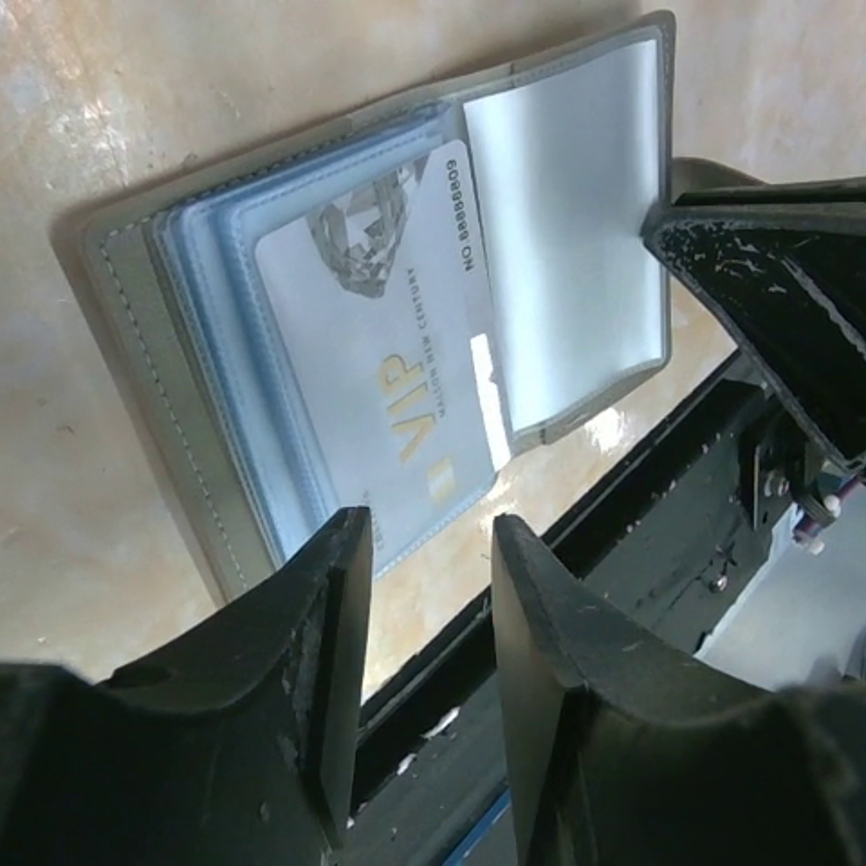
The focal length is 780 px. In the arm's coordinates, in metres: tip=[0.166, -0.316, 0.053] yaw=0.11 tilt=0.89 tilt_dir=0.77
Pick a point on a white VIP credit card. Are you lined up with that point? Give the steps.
White VIP credit card: pixel (372, 269)
Where the gripper would land if lowered straight down: (324, 483)
Gap right in the image ≈ 0.013 m
Gap up in the image ≈ 0.046 m
Image right, in the arm's axes = (cos(yaw), sin(yaw)) = (cos(0.11), sin(0.11)) = (0.994, 0.110)
Image up, in the arm's axes = (-sin(yaw), cos(yaw)) = (-0.110, 0.994)
Move = gap right × image right + gap up × image up = 0.013 × (0.994, 0.110) + 0.046 × (-0.110, 0.994) = (0.008, 0.047) m
Goal = tip + move = (0.166, -0.316) + (0.008, 0.047) = (0.174, -0.269) m
Length of the move = √(0.008² + 0.047²) = 0.048 m
Lined up (within 0.02 m)? 0.048 ≥ 0.02, so no
